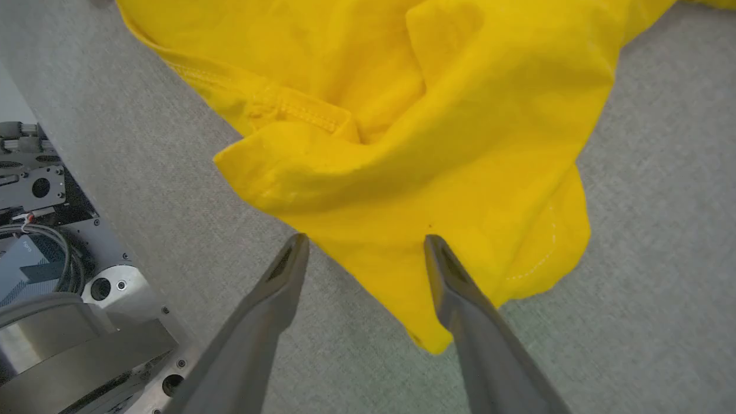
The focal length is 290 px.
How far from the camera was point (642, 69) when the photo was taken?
11.5 centimetres

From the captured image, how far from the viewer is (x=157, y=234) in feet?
0.458

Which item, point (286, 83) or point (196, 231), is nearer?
point (286, 83)

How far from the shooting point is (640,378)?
11.1 cm

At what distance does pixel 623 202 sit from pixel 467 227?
6.6 cm

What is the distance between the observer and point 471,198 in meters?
0.107

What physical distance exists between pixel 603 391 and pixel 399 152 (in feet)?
0.416

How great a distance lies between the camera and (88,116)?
14.4cm

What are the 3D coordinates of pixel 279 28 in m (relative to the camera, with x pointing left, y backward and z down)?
(0.035, -0.112, -0.070)

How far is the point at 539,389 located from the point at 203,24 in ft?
0.519

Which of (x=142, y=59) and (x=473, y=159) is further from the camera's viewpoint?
(x=142, y=59)

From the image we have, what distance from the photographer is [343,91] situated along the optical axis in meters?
0.112

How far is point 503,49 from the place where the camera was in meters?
0.085

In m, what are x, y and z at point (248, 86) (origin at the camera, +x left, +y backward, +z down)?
(0.045, -0.107, -0.045)

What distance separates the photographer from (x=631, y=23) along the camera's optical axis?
4.08 inches

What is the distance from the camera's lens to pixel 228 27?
0.113m

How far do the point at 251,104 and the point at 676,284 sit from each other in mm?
180

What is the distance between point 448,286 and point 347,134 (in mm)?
62

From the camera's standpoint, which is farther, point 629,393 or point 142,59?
point 142,59

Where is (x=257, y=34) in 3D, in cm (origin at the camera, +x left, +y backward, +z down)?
(4.3, -11.3, -6.8)

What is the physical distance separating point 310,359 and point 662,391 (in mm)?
146
